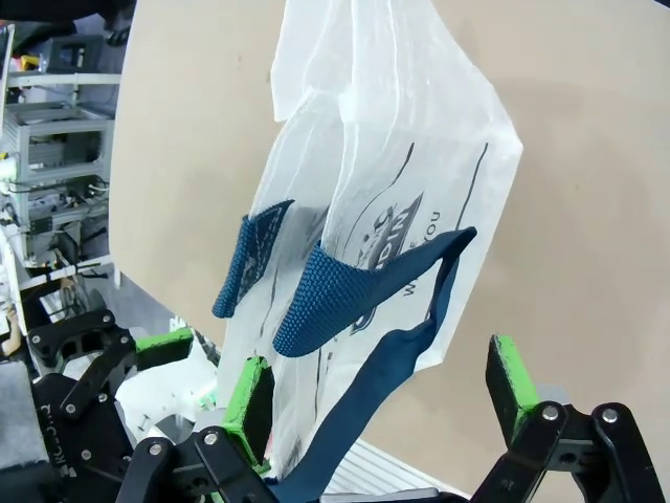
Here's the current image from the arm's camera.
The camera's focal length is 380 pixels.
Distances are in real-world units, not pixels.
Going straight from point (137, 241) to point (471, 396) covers 602 mm.
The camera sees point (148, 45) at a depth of 513 mm.
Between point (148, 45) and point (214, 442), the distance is 653 mm.
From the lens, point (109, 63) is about 1979 mm away.
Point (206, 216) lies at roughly 522 mm from the camera.
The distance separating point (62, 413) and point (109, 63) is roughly 2686 mm.
